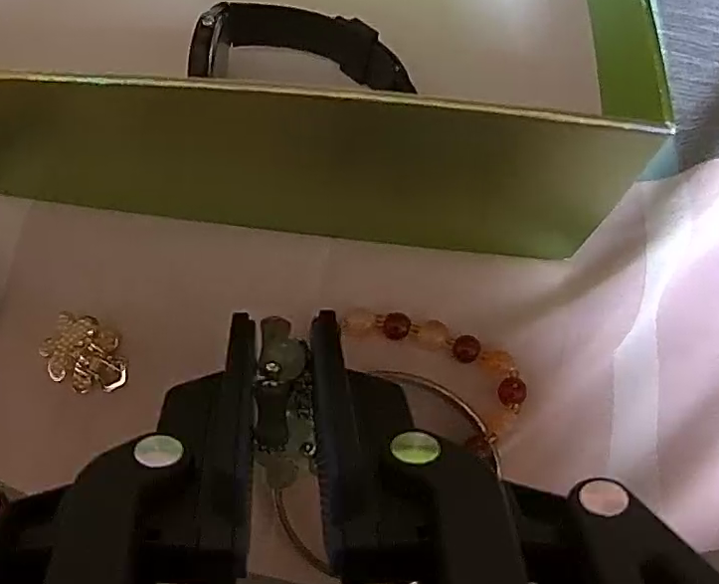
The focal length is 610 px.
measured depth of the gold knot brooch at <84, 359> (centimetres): 15.9
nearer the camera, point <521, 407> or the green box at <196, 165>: green box at <196, 165>
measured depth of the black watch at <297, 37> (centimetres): 18.6
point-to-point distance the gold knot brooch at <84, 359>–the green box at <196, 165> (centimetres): 6.5
